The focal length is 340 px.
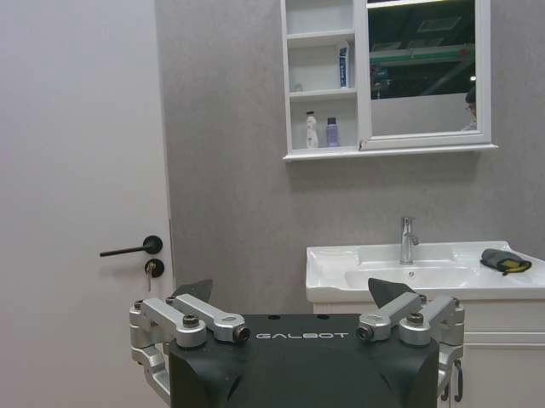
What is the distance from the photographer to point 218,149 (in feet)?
2.434

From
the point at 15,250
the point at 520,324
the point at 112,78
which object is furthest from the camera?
the point at 112,78

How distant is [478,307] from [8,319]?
0.711 m

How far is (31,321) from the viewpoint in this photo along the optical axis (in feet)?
1.768

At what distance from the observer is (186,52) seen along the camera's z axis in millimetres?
724

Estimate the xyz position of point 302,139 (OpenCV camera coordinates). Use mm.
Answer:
(62, -147, 720)

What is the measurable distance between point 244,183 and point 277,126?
14.3 cm

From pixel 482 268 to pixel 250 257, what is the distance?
463 millimetres

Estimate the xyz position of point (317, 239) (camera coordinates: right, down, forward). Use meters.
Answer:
(0.095, 0.069, 0.741)

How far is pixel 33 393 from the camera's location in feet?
1.523

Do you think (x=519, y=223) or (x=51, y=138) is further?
(x=519, y=223)

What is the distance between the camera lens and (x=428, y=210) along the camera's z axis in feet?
2.348

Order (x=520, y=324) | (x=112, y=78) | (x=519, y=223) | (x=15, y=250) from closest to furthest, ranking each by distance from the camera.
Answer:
(x=520, y=324), (x=15, y=250), (x=112, y=78), (x=519, y=223)

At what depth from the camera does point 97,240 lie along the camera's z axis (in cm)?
62.6

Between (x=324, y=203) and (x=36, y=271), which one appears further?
(x=324, y=203)

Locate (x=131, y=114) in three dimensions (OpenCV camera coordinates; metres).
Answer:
(-0.268, -0.176, 0.624)

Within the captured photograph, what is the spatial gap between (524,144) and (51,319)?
0.962 m

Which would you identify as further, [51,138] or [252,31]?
[252,31]

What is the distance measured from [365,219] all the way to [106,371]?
0.574m

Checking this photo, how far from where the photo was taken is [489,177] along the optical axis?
0.697 m

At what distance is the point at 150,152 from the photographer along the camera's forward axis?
624mm

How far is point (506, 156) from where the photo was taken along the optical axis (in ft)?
2.260

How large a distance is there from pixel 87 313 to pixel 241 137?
0.459m
